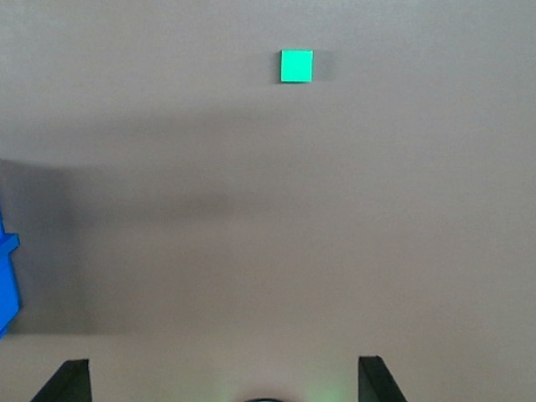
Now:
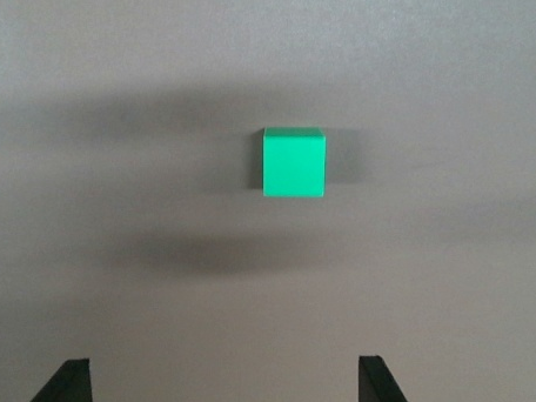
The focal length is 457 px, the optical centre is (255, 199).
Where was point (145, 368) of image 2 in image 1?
[210, 193]
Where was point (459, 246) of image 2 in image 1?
[386, 117]
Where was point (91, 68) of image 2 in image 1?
[192, 16]
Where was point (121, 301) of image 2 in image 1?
[199, 151]
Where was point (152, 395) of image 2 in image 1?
[213, 211]
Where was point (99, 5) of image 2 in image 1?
out of view
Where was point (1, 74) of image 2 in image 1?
[144, 19]
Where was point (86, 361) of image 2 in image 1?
on the gripper
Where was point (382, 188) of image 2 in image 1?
[344, 84]
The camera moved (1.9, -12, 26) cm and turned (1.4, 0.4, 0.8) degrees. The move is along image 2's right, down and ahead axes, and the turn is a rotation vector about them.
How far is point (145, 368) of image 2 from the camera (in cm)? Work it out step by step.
Match in image 1: (210, 193)
Lens distortion: small
Without the rotation = (210, 193) rotated by (-1.4, -0.4, -0.8) degrees = (207, 205)
Parallax in y = 205 − 368 = -163 px
Pixels from centre = 205 − 199 = 6 px
Depth = (focal length × move down − pixels from centre × move ahead) / parallax = (457 × (-12) − 6 × 26) / (-163) = (-5484 − 156) / (-163) = -5640 / (-163) = 34.6 cm
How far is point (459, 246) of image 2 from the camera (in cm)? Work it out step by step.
Match in image 1: (386, 117)
Lens distortion: small
Without the rotation = (386, 117) rotated by (-1.4, -0.4, -0.8) degrees = (381, 127)
Parallax in y = 127 − 246 = -119 px
Pixels from centre = 127 − 199 = -72 px
Depth = (focal length × move down − pixels from centre × move ahead) / parallax = (457 × (-12) − (-72) × 26) / (-119) = (-5484 − (-1872)) / (-119) = -3612 / (-119) = 30.4 cm
